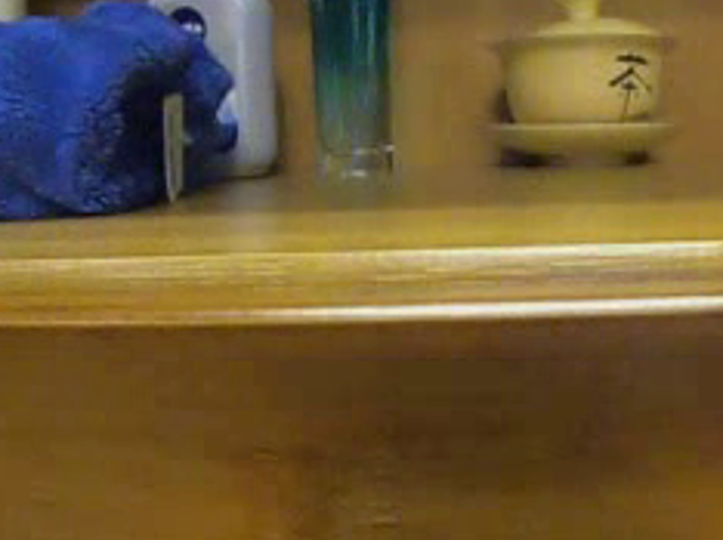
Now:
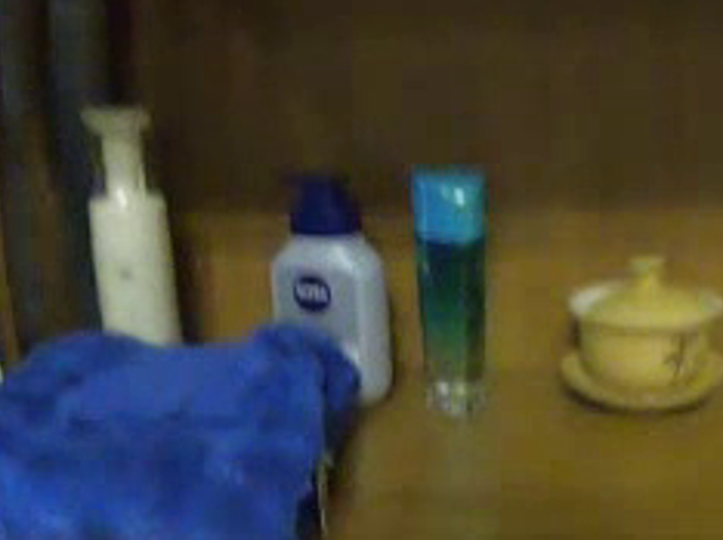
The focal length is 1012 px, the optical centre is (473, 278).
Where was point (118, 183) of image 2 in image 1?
out of view
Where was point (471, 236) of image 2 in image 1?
out of view
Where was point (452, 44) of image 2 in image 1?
out of view
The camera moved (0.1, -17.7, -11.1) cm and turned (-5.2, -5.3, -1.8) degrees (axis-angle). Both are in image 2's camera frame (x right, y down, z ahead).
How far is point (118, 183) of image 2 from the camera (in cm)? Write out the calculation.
Match in image 1: out of view, so can't triangulate
Depth by eye ≈ 55.2 cm
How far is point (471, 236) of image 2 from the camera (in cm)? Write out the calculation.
Match in image 1: out of view, so can't triangulate
Depth by eye ≈ 53.4 cm
